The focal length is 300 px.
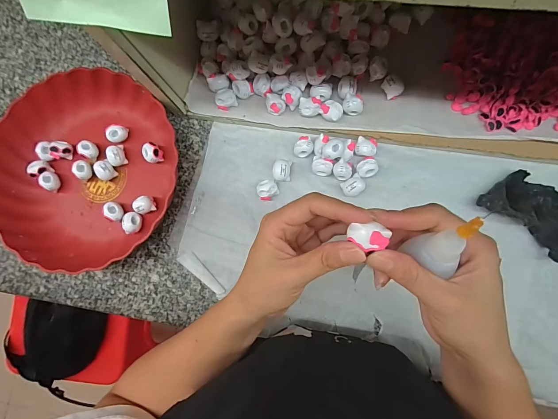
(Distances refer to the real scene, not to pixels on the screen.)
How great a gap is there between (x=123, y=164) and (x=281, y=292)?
0.306 m

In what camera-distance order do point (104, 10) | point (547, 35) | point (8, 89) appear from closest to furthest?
point (104, 10)
point (547, 35)
point (8, 89)

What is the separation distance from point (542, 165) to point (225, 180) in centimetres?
36.9

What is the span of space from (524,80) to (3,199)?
630 millimetres

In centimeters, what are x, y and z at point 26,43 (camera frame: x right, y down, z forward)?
(-37.5, -24.7, 44.6)

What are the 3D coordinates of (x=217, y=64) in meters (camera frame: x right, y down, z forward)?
(-0.076, -0.178, 0.369)

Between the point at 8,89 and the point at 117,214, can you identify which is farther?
the point at 8,89

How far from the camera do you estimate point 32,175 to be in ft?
1.299

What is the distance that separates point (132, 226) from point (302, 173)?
0.722ft

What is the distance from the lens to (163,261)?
383mm

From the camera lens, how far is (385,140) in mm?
353

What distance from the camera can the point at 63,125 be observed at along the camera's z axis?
41.3 centimetres

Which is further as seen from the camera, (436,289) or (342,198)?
(342,198)

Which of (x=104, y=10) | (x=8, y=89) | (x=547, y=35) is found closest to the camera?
(x=104, y=10)

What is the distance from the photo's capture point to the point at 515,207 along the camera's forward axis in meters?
0.329

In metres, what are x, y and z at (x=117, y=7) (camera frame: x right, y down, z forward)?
(-0.092, -0.116, 0.172)

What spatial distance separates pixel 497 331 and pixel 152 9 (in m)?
0.274

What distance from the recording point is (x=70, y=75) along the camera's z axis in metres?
0.381

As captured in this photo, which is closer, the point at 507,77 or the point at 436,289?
the point at 436,289

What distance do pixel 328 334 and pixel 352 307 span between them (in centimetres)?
6.0

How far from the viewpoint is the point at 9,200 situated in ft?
1.266

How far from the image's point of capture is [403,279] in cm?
18.3

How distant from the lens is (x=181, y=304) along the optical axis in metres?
0.373
